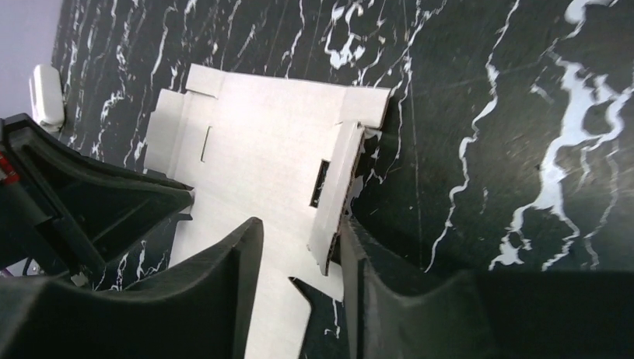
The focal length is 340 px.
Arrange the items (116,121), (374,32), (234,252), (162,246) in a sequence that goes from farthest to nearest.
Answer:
(116,121)
(162,246)
(374,32)
(234,252)

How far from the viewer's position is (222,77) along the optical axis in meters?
0.28

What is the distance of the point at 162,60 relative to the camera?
0.34 meters

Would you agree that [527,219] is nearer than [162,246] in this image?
Yes

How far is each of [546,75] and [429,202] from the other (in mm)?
76

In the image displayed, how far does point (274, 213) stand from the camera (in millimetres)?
233

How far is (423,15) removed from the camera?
182mm

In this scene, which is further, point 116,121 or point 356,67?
point 116,121

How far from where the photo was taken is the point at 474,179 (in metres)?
0.16

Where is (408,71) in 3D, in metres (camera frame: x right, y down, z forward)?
(0.050, -0.059, 0.184)

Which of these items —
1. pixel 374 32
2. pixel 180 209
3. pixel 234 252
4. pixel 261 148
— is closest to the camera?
pixel 234 252

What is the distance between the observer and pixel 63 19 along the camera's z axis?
0.53 metres

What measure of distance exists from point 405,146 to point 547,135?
6.4 centimetres

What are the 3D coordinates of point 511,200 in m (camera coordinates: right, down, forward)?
(0.088, 0.009, 0.151)

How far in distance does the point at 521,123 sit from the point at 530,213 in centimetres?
4.0

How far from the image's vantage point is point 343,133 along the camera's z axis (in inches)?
7.76

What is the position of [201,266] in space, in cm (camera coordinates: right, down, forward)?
(-3.0, 2.3, 8.8)

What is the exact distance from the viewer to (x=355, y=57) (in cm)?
20.5

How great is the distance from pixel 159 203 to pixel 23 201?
8.3 centimetres

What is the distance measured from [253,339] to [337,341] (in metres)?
0.07

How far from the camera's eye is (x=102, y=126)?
416 millimetres

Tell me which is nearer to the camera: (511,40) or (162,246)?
(511,40)

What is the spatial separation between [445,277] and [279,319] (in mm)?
113
